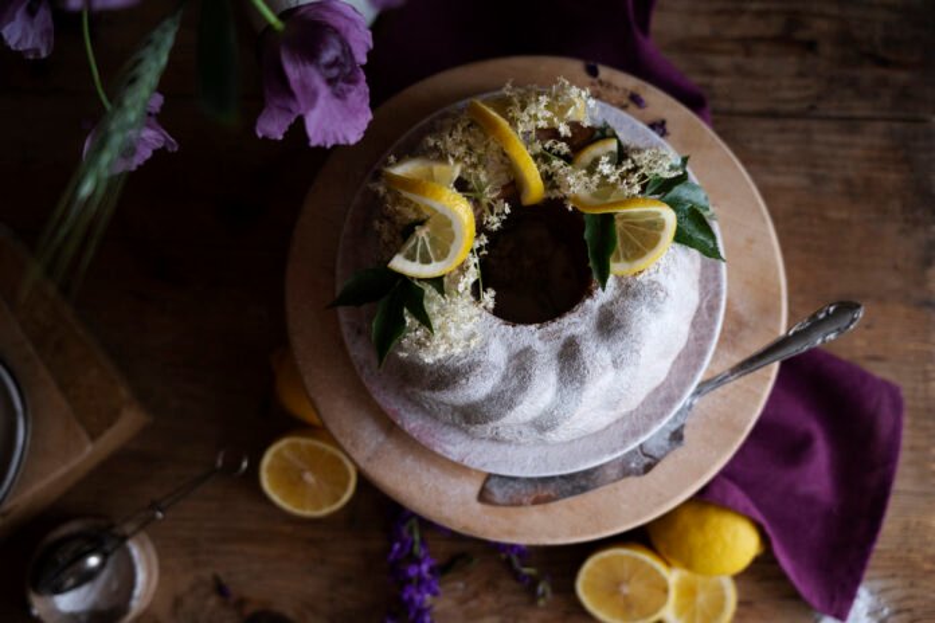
Tell me how far into the scene the whole lemon located at <705, 539> sits, measured from the camera. Report lengths in mm. 975
Based on this photo, what's the distance between the lemon slice located at <434, 231> and the purple cloth napkin located at <818, 474> in mm? 413
Looking from the camera, how much further away is the cake server located at <675, 424> than the lemon slice located at <434, 231> in mm? 143
What is the depth value of the lemon wedge located at <512, 151> in mm? 776
I'm trying to figure out if the point at <867, 138> or the point at <433, 502> is closer to the camera. Which? point at <433, 502>
Tell me the distance from the camera to the purple cloth napkin located at <818, 474>. Report lengths in mm. 1019
